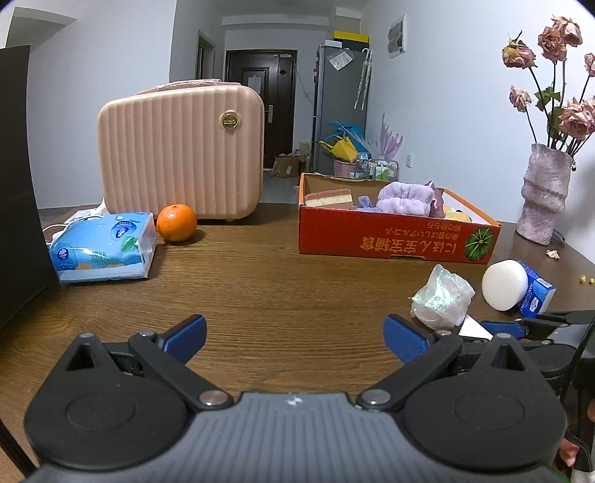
Need to know if the pink suitcase at x=182, y=152 is further from the camera than the blue tissue pack at x=104, y=247. Write 1 for yes and 0 for no.
Answer:
1
Need to know if the spot at x=459, y=155 is further from the camera than the layered sponge at x=329, y=197. Write 1 for yes and 0 for no.
Answer:
1
Need to know if the spot at x=180, y=194 is further from the camera than the spot at x=297, y=30. Write 1 for yes and 0 for no.
Answer:
0
Need to know if the spot at x=521, y=218 is further from the camera than the spot at x=276, y=196. Write 1 for yes and 0 for no.
Answer:
0
Need to know if the spot at x=498, y=240 is further from the camera than the spot at x=276, y=175. Write 1 for yes and 0 for no.
Answer:
0
What is the direct line distance between the layered sponge at x=329, y=197 and the pink suitcase at x=182, y=152?
Answer:
Approximately 9.7 inches.
How far would I have to move to get from the blue tissue pack at x=104, y=247 to the spot at x=276, y=196 in a straight line?
Answer:
Approximately 120.3 inches.
Estimate, in the real 3D scene, the distance from the spot at x=521, y=218 to the spot at x=180, y=194.
Answer:
Approximately 30.8 inches.
